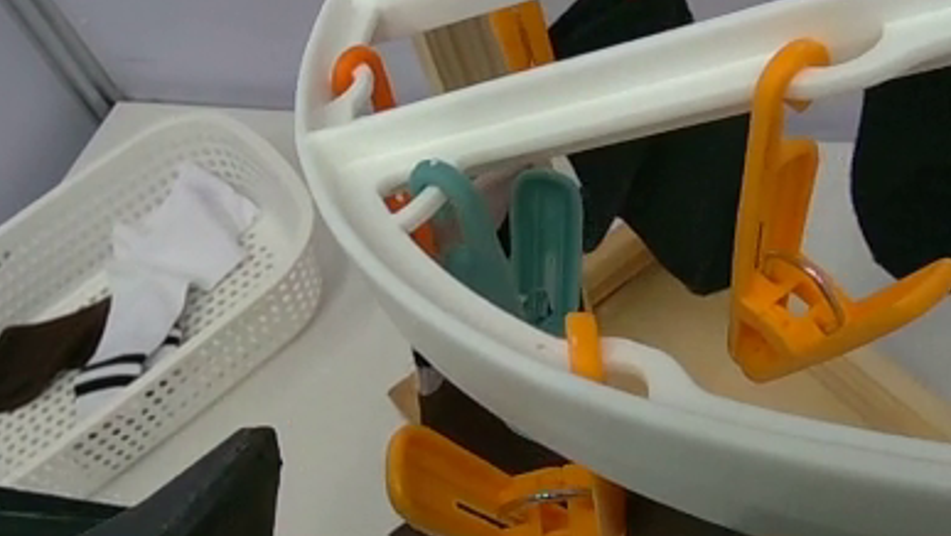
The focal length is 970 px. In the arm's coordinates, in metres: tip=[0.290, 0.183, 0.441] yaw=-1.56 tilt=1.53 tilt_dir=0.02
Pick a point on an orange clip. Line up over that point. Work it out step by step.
Orange clip: at (512, 502)
Going straight down, the gripper lands at: (448, 452)
Gap right in the picture ≈ 0.008 m
Gap up in the picture ≈ -0.007 m
Picture right, in the arm's axes = (cos(yaw), sin(yaw)) = (cos(-1.56), sin(-1.56)) = (0.011, -1.000)
Picture up, in the arm's axes = (-sin(yaw), cos(yaw)) = (1.000, 0.011)
Move = gap right * picture right + gap up * picture up = 0.008 * (0.011, -1.000) + (-0.007) * (1.000, 0.011) = (-0.007, -0.008) m
New position = tip + move = (0.290, 0.183) + (-0.007, -0.008) = (0.283, 0.175) m
Length of the move = sqrt((-0.007)^2 + (-0.008)^2) = 0.011 m
Already lined up (within 0.02 m)? 0.011 < 0.02, so yes
